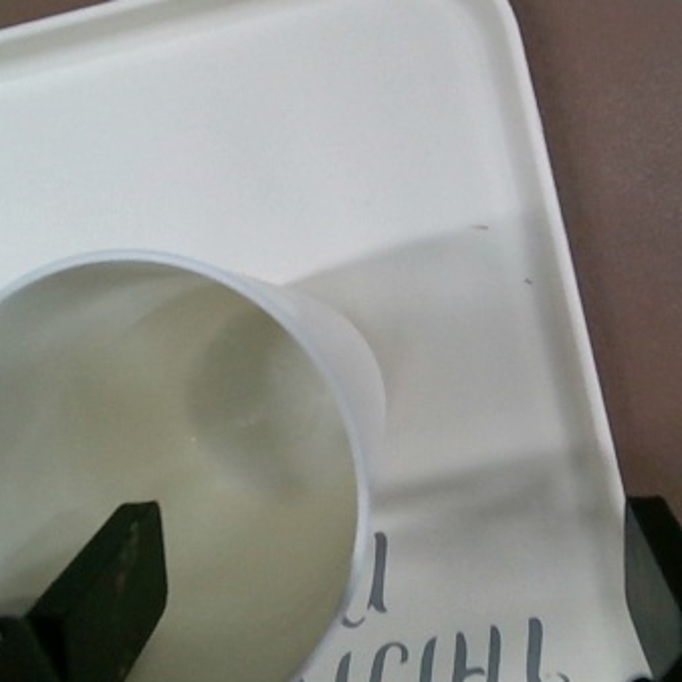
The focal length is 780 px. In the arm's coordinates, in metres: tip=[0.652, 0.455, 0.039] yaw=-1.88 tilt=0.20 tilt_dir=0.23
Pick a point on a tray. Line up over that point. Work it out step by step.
Tray: at (311, 122)
Going straight down, the gripper lands at: (417, 466)
Offset right in the picture ≈ -0.028 m
Offset up in the picture ≈ 0.090 m
Picture right, in the arm's axes = (cos(yaw), sin(yaw)) = (cos(-1.88), sin(-1.88)) = (-0.304, -0.953)
Picture up, in the arm's axes = (-sin(yaw), cos(yaw)) = (0.953, -0.304)
Move = offset right × picture right + offset up × picture up = -0.028 × (-0.304, -0.953) + 0.090 × (0.953, -0.304) = (0.094, -0.001) m
Goal = tip + move = (0.652, 0.455) + (0.094, -0.001) = (0.746, 0.454) m
Distance to move = √(0.094² + (-0.001)²) = 0.094 m
Already lined up (within 0.02 m)? 0.094 ≥ 0.02, so no
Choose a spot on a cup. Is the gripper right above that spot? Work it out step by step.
Cup: at (204, 390)
Going straight down, the gripper lands at: (417, 466)
Offset right in the picture ≈ -0.054 m
Offset up in the picture ≈ 0.021 m
Picture right, in the arm's axes = (cos(yaw), sin(yaw)) = (cos(-1.88), sin(-1.88)) = (-0.304, -0.953)
Picture up, in the arm's axes = (-sin(yaw), cos(yaw)) = (0.953, -0.304)
Move = offset right × picture right + offset up × picture up = -0.054 × (-0.304, -0.953) + 0.021 × (0.953, -0.304) = (0.036, 0.045) m
Goal = tip + move = (0.652, 0.455) + (0.036, 0.045) = (0.688, 0.500) m
Distance to move = √(0.036² + 0.045²) = 0.058 m
Lined up (within 0.02 m)? 0.058 ≥ 0.02, so no
